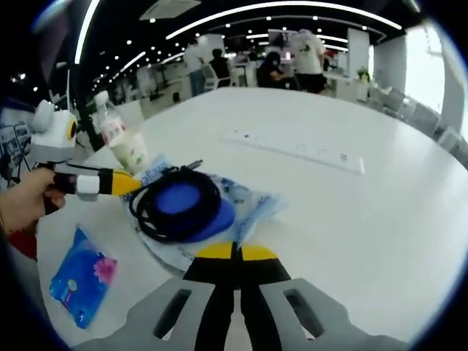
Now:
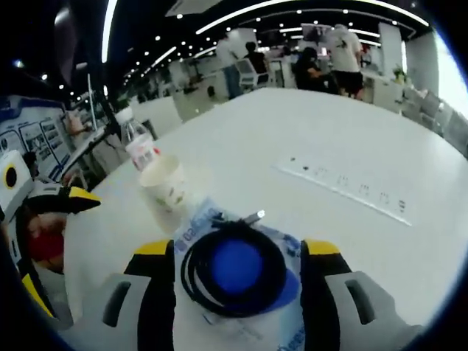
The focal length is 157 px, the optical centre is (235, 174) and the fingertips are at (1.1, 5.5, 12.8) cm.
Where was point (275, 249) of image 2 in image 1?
[212, 184]
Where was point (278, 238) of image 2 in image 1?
[217, 181]
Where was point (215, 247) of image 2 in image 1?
[163, 187]
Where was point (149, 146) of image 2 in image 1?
[118, 123]
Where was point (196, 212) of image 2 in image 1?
[151, 165]
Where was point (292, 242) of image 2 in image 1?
[229, 183]
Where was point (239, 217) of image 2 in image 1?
[183, 165]
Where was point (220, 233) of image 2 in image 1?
[166, 177]
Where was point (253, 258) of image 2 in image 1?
[192, 193]
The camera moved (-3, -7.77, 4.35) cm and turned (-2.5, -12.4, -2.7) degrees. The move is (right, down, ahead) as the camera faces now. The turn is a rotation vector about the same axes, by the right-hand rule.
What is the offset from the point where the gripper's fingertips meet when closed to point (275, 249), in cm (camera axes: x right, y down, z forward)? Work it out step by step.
In image 1: (212, 184)
Lens distortion: too large to triangulate
Estimated depth ≈ 14.6 cm
Right of the camera ≈ 4.1 cm
Down from the camera ≈ 7.8 cm
Offset = (right, down, depth) - fingertips = (4.1, 7.8, 14.6) - (1.1, 5.5, 12.8) = (3.0, 2.3, 1.8) cm
Between the fingers? no
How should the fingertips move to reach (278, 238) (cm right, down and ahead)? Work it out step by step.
In image 1: (217, 181)
Lens distortion: too large to triangulate
Estimated depth ≈ 17.0 cm
Right of the camera ≈ 5.1 cm
Down from the camera ≈ 7.6 cm
Offset = (right, down, depth) - fingertips = (5.1, 7.6, 17.0) - (1.1, 5.5, 12.8) = (4.0, 2.1, 4.2) cm
Between the fingers? no
